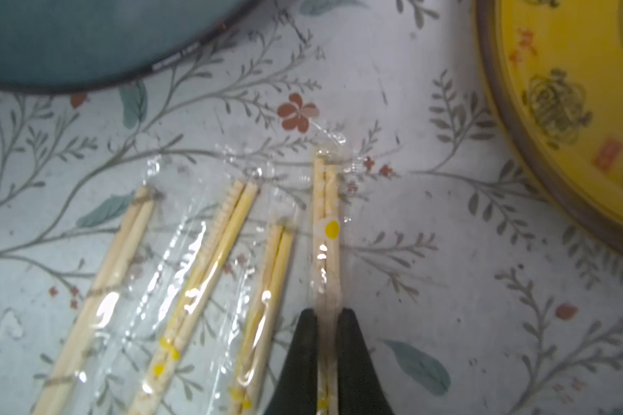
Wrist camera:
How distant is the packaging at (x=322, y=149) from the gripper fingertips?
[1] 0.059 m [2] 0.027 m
[1]
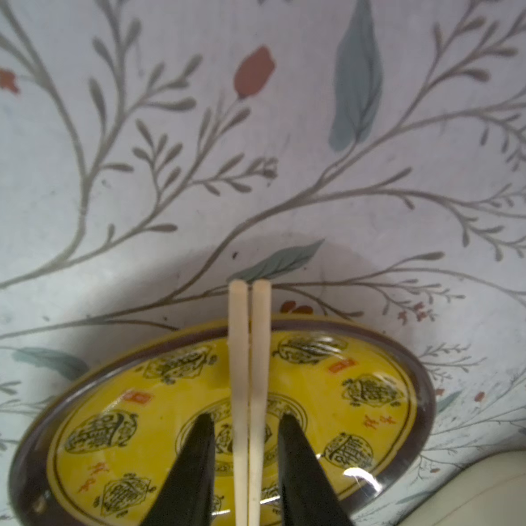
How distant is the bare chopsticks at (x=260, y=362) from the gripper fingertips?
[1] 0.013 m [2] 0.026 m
[2]
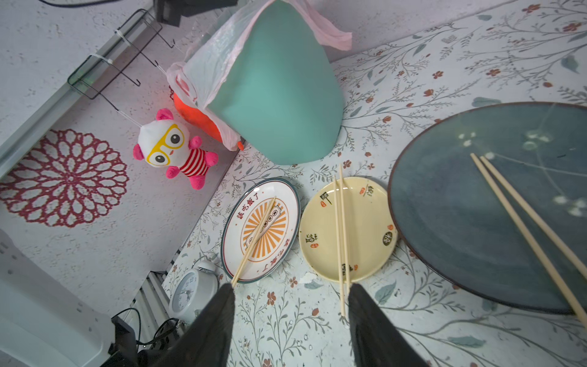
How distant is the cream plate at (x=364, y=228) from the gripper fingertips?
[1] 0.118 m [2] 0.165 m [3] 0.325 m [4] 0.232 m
[4]
